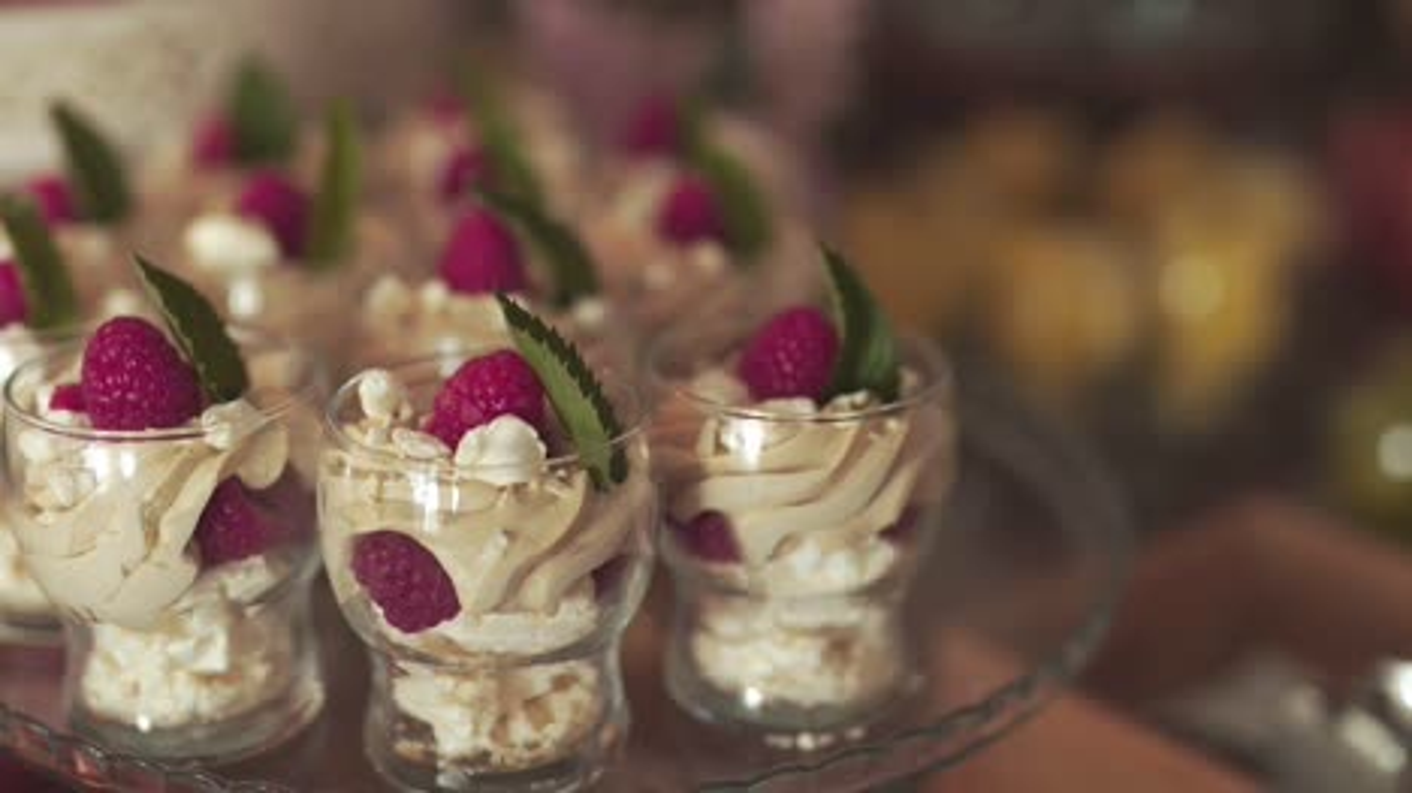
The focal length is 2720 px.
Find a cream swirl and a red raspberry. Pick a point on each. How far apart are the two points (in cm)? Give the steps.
Cream swirl: pixel (478, 526), depth ≈ 46.9 cm
Red raspberry: pixel (137, 378), depth ≈ 48.7 cm
Difference in the image plane ≈ 6.8 cm
Depth difference = 48.7 − 46.9 = 1.8 cm
Distance = √(difference in the image plane² + depth difference²) = √(6.8² + 1.8²) = 7.0 cm
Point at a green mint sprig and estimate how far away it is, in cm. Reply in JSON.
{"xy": [571, 393], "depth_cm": 48.1}
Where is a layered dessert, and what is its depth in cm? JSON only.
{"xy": [801, 508], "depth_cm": 50.4}
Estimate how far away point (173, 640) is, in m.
0.505
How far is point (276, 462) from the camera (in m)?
0.499
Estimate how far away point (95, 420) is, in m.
0.489
